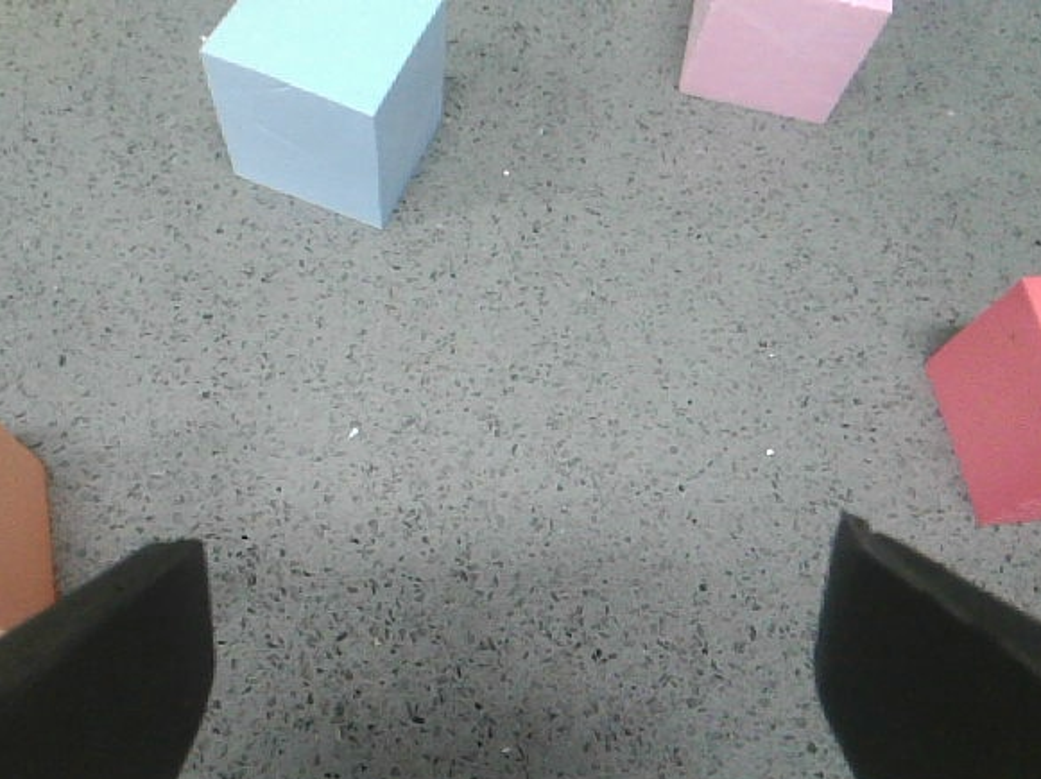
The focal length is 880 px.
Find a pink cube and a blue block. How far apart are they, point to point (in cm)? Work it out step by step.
Pink cube: at (1009, 376), depth ≈ 27.9 cm
Blue block: at (325, 85), depth ≈ 27.6 cm
Difference in the image plane ≈ 23.3 cm
Depth difference = 27.9 − 27.6 = 0.3 cm
Straight-line distance = √(difference in the image plane² + depth difference²) = √(23.3² + 0.3²) = 23.3 cm
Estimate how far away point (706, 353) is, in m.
0.318
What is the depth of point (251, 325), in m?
0.305
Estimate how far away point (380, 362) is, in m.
0.304
